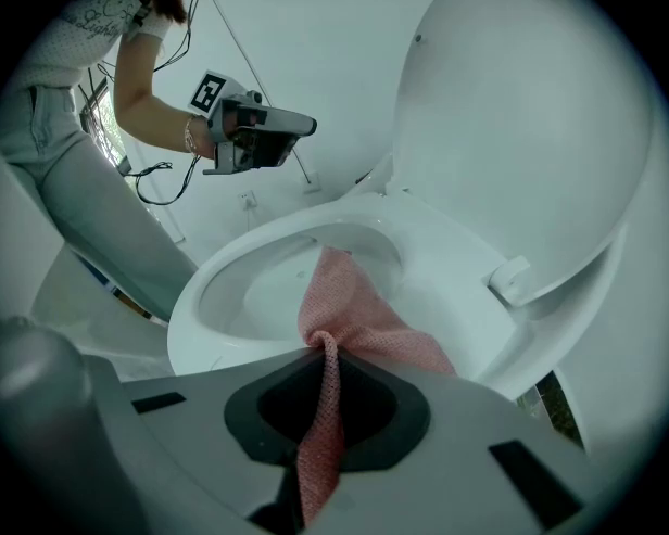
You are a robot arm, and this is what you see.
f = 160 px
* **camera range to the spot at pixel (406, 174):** 10.8 inches
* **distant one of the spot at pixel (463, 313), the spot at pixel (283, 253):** The spot at pixel (283, 253)
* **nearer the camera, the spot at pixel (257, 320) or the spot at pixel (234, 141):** The spot at pixel (234, 141)
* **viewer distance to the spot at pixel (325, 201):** 32.4 inches
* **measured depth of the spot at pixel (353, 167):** 29.3 inches
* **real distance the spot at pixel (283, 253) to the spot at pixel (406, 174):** 12.4 inches
